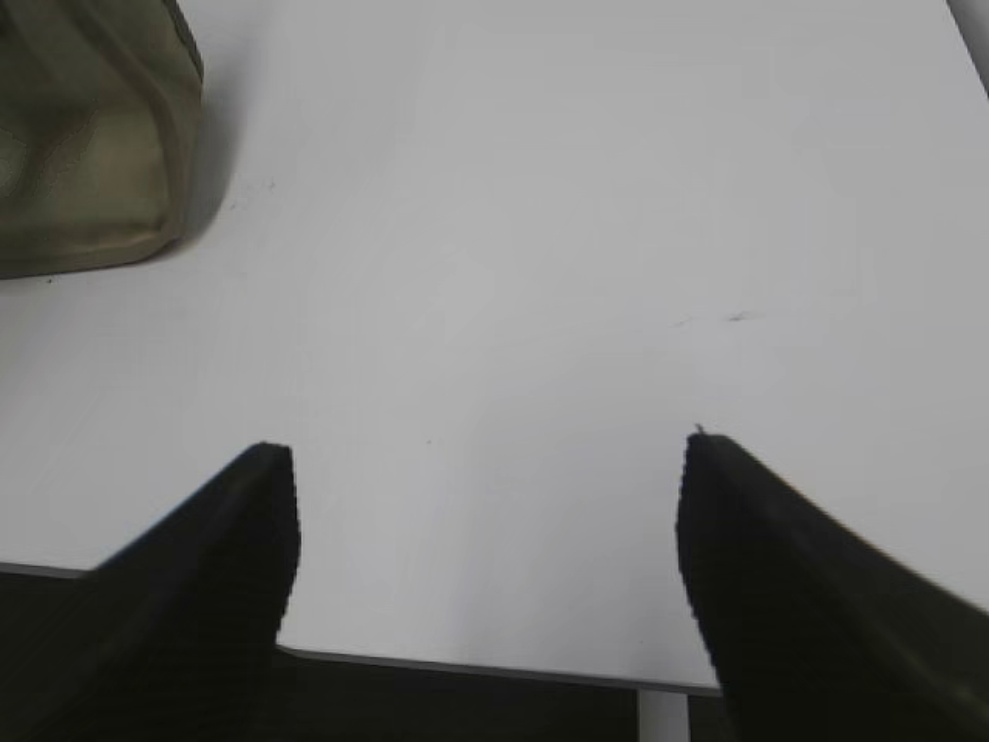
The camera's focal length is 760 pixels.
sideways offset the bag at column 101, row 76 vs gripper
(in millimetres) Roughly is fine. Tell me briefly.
About 163 mm left.
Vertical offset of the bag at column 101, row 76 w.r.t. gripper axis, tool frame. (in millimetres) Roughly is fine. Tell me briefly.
Moving 41 mm up aligns it.
